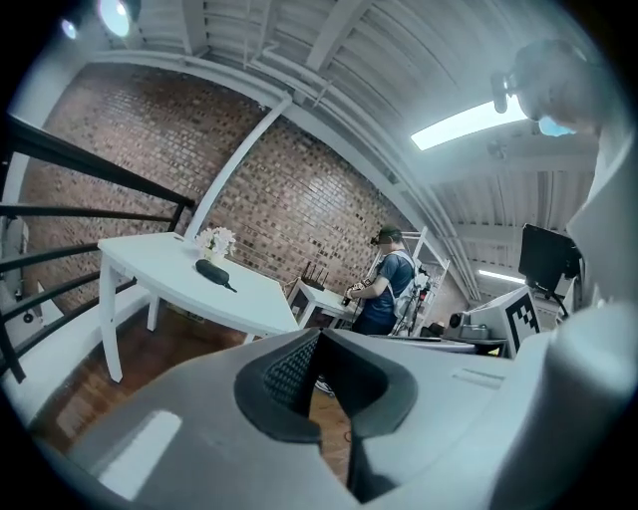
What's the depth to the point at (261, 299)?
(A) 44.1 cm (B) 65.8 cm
B
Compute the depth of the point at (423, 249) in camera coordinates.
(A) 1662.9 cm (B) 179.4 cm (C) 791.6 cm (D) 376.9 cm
B
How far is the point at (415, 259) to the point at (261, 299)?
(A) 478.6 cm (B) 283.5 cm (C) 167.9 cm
C
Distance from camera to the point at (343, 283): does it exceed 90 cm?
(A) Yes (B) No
A
